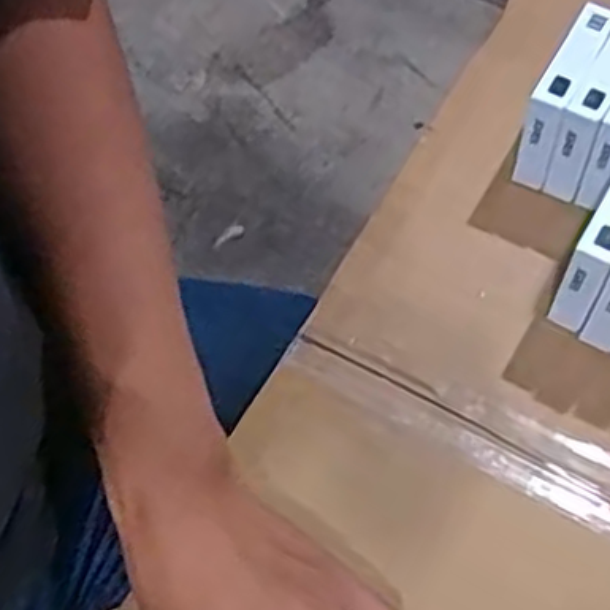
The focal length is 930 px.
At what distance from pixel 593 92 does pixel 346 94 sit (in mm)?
1130

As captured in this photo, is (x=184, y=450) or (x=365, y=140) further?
(x=365, y=140)

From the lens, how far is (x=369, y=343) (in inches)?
21.95

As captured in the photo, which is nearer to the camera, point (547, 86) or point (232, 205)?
point (547, 86)

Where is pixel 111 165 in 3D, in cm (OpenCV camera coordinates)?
(-8.7, -6.3, 41.1)

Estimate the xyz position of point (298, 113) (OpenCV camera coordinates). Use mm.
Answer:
(-11, -334, 1586)

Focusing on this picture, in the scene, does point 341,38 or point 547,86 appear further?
point 341,38

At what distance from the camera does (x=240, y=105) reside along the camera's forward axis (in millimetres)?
1578

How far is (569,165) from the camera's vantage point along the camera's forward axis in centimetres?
56.2

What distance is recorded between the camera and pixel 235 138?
155.1cm

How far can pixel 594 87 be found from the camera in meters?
0.53

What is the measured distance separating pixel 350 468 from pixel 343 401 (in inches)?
1.49

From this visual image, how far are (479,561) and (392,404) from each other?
3.79 inches

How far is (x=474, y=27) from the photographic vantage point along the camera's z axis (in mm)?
1662

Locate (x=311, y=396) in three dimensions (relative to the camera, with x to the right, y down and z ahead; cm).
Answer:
(0.4, 5.2, 54.3)

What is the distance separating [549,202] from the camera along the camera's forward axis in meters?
0.59

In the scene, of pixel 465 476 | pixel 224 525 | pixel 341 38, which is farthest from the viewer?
pixel 341 38

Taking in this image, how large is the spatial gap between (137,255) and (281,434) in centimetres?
16.2

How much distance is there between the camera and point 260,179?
4.983ft

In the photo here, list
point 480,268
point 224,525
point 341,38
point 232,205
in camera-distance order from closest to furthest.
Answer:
point 224,525, point 480,268, point 232,205, point 341,38

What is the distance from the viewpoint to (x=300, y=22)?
1.69m

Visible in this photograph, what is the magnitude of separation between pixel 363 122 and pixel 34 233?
49.02 inches

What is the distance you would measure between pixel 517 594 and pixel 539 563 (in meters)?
0.02
